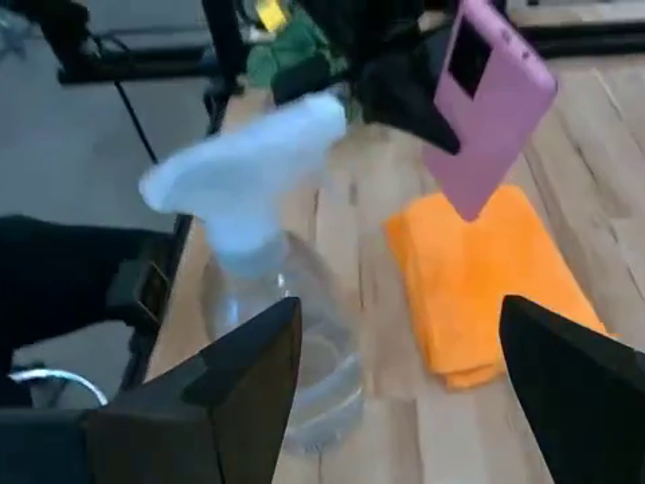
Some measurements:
If a plan requires the pink phone @ (496, 92) to be left of the gripper in the camera view, is that requirement met? -> no
From the wrist camera's view, which side of the pink phone @ (496, 92) faces away from the gripper: left or right? -> right
